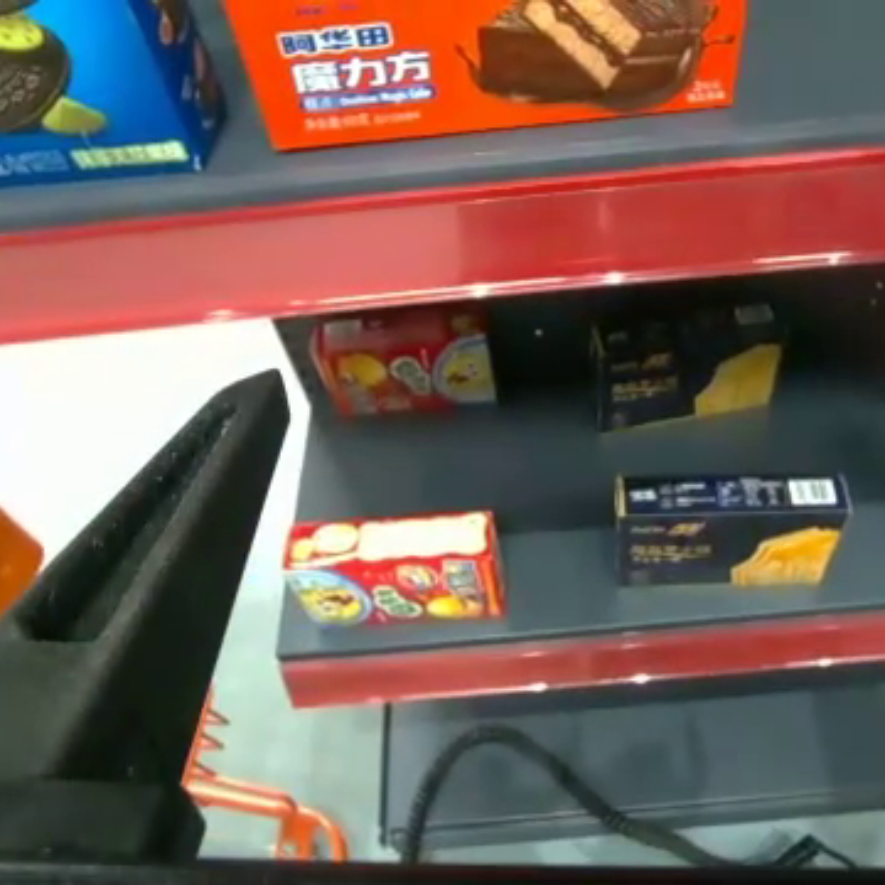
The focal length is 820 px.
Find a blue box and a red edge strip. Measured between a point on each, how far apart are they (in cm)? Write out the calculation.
Blue box: at (57, 89), depth ≈ 26.7 cm
Red edge strip: at (827, 207), depth ≈ 28.6 cm
Gap in the image plane ≈ 26.0 cm
Depth gap = 28.6 - 26.7 = 1.9 cm
Straight-line distance = √(gap in the image plane² + depth gap²) = √(26.0² + 1.9²) = 26.1 cm
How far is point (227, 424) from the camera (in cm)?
11.2
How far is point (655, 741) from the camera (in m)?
0.961
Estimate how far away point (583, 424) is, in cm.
74.8
